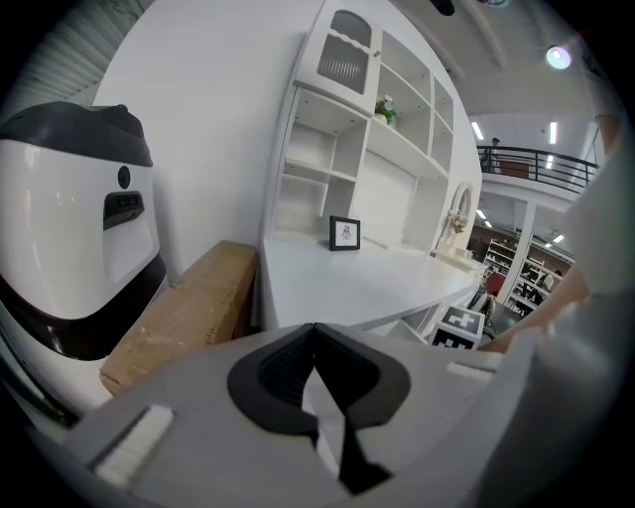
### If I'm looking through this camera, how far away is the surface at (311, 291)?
About 23.6 centimetres.

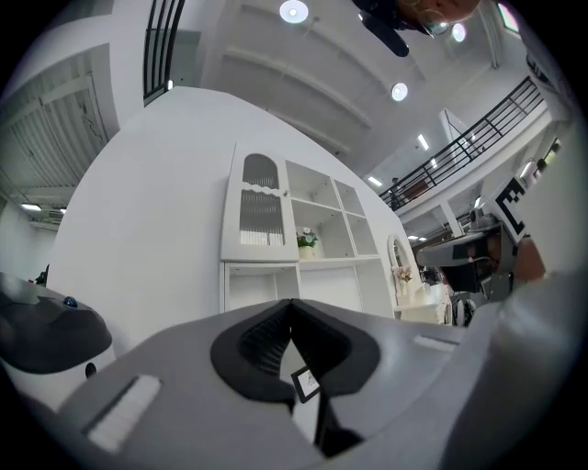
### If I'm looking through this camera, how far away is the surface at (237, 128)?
About 112.8 centimetres.

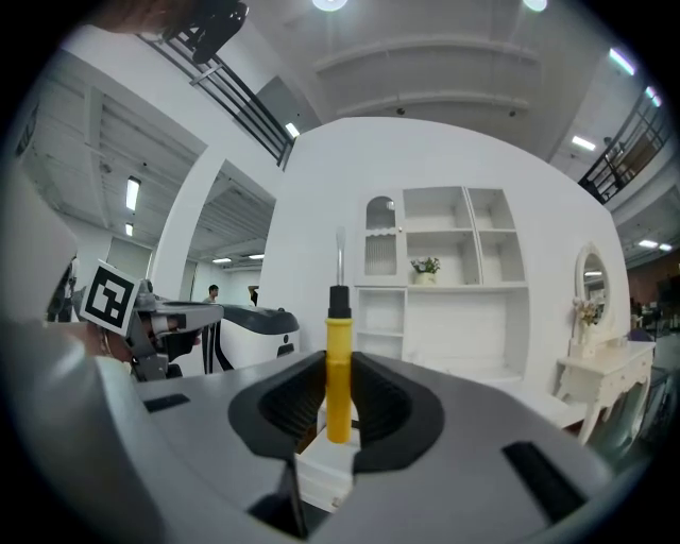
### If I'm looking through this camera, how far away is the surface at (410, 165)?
About 121.9 centimetres.

